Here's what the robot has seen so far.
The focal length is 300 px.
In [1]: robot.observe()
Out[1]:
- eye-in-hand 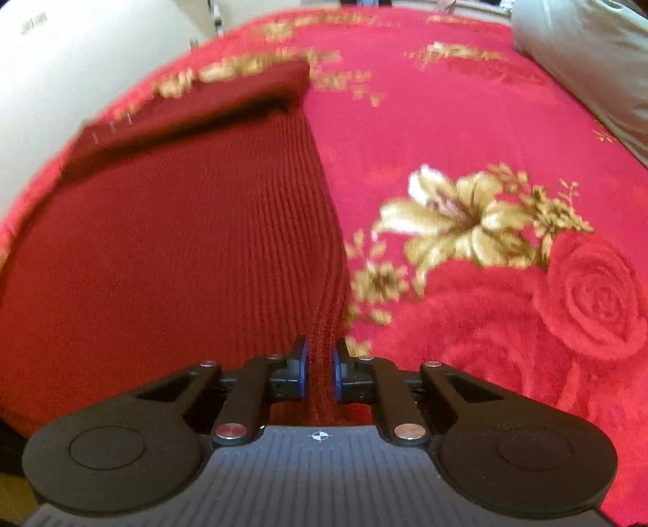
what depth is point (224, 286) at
20.5 centimeters
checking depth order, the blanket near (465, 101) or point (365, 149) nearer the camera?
point (365, 149)
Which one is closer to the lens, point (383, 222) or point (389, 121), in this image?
point (383, 222)
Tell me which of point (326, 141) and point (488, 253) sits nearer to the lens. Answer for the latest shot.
point (488, 253)
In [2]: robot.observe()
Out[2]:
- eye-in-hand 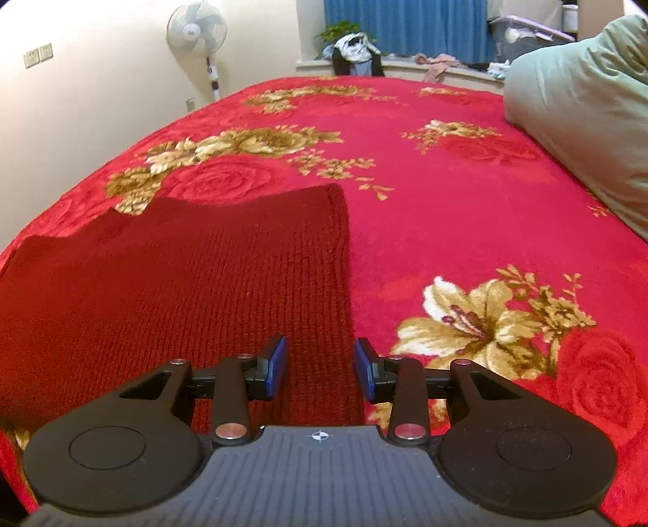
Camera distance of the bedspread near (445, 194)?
38.6 centimeters
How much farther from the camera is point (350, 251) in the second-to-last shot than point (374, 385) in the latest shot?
12.8 centimeters
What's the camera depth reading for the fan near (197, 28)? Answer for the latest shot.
134.2 centimeters
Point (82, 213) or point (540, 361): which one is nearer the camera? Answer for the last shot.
point (540, 361)
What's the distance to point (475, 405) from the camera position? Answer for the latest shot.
6.2 centimeters
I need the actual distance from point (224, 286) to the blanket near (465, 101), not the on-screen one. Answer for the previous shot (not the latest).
40.3 centimeters
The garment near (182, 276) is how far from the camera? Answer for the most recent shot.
21.9 centimeters
